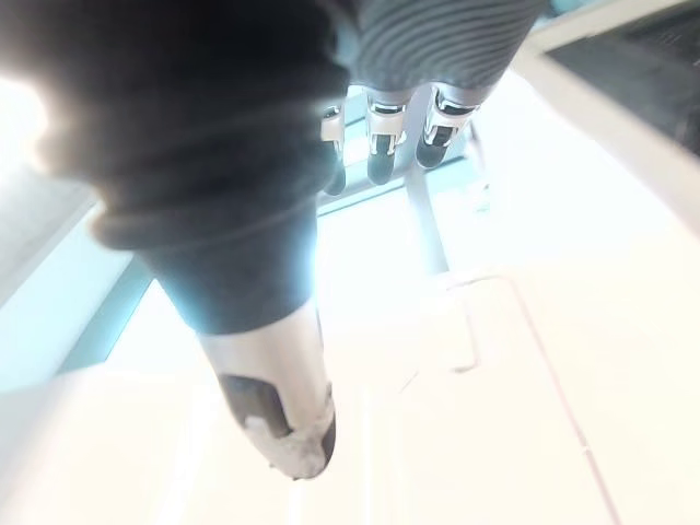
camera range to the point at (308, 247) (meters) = 0.064
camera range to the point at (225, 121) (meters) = 0.050
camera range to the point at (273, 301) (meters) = 0.062
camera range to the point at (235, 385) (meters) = 0.068
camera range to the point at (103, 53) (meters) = 0.043
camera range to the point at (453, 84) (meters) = 0.108
